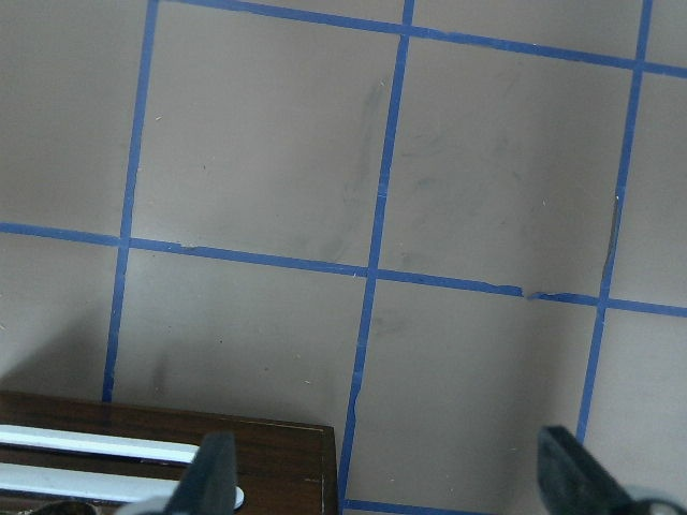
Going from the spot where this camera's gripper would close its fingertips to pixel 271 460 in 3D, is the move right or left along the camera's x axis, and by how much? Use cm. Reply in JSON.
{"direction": "left", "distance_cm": 7.3}

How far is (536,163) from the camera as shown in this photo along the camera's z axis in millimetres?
493

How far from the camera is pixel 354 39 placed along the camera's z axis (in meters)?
0.48

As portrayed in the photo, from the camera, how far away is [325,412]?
0.50 m

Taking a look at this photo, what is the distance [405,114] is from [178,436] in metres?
0.36

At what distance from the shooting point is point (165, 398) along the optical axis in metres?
0.49

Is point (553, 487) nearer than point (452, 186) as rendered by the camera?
Yes

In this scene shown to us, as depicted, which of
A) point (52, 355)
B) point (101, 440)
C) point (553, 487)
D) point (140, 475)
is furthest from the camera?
point (52, 355)

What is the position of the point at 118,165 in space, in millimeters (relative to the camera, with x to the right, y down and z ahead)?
(-217, -90, 478)

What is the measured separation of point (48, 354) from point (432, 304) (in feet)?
1.25

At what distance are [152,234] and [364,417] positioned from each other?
276 millimetres

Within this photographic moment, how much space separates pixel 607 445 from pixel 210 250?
451 millimetres

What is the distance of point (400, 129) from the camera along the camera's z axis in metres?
0.49

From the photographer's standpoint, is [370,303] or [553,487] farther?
[370,303]

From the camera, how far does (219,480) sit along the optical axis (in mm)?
129

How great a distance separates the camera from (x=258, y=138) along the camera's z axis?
1.578 feet

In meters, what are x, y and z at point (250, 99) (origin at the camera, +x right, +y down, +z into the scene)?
(-0.091, -0.154, 0.479)

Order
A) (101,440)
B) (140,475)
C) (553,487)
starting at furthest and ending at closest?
1. (140,475)
2. (101,440)
3. (553,487)

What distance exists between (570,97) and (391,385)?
1.105 feet

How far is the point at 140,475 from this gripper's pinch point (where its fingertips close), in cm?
28.2

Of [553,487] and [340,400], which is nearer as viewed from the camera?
[553,487]

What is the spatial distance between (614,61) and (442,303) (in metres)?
0.29

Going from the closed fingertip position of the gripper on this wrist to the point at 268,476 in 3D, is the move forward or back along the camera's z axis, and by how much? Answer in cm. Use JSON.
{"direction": "forward", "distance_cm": 22.0}

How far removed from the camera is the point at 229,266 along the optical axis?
0.49 m

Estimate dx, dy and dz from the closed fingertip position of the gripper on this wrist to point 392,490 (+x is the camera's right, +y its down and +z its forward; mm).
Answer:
(36, 179, 348)

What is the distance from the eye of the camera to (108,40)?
470 millimetres

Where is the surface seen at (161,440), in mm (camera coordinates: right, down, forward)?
(-156, 154, 424)
